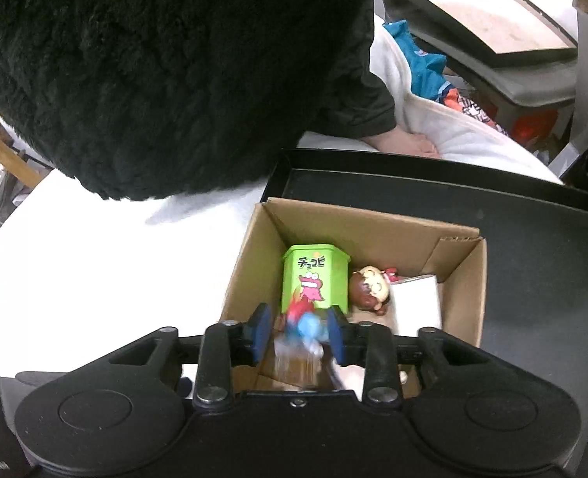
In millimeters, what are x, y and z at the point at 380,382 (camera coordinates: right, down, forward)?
(20, 34, 61)

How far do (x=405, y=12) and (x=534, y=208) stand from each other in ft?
1.779

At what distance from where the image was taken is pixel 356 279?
0.218 metres

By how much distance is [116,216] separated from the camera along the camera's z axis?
1.269 ft

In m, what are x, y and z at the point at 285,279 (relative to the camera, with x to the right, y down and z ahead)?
(-0.006, 0.030, 0.215)

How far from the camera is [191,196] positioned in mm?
358

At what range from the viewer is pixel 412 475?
3.3 cm

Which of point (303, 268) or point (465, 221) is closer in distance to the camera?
point (303, 268)

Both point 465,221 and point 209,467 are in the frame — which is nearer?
point 209,467

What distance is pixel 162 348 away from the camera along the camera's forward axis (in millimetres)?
75

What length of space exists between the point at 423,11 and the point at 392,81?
276 mm

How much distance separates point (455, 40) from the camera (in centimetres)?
39.3

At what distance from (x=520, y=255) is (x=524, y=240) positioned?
17 millimetres

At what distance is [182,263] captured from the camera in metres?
0.316

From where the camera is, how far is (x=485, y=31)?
378 mm

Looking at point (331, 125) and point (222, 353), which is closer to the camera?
point (222, 353)

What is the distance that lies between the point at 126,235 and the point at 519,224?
486 mm

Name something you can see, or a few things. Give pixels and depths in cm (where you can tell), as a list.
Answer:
- black tray [532, 256]: 21.6 cm
- cardboard box [372, 227]: 18.1 cm
- black fleece [154, 81]
- white table [115, 264]: 34.5 cm
- white block [415, 303]: 19.9 cm
- green tin [316, 280]: 20.5 cm
